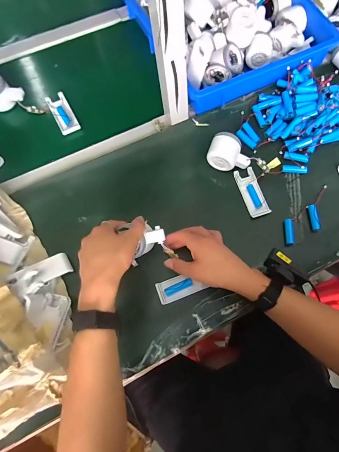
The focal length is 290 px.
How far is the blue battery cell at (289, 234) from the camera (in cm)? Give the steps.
Opposite edges: (288, 218), (290, 246)
Physical size ≈ 5.3 cm
Size in the image = √((290 - 288)² + (246 - 218)²) = 28 px
Depth = focal length · physical size / size in the image = 290 · 5.3 / 28 = 54.9 cm
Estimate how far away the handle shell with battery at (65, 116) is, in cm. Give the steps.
Opposite edges: (58, 92), (78, 130)
Physical size ≈ 9.2 cm
Size in the image = √((78 - 58)² + (130 - 92)²) = 43 px
Depth = focal length · physical size / size in the image = 290 · 9.2 / 43 = 62.0 cm
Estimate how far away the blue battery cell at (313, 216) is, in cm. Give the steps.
Opposite edges: (310, 204), (317, 231)
Physical size ≈ 5.3 cm
Size in the image = √((317 - 310)² + (231 - 204)²) = 28 px
Depth = focal length · physical size / size in the image = 290 · 5.3 / 28 = 54.9 cm
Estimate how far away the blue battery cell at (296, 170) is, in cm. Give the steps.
Opposite edges: (281, 168), (308, 170)
Physical size ≈ 5.4 cm
Size in the image = √((308 - 281)² + (170 - 168)²) = 27 px
Depth = focal length · physical size / size in the image = 290 · 5.4 / 27 = 58.0 cm
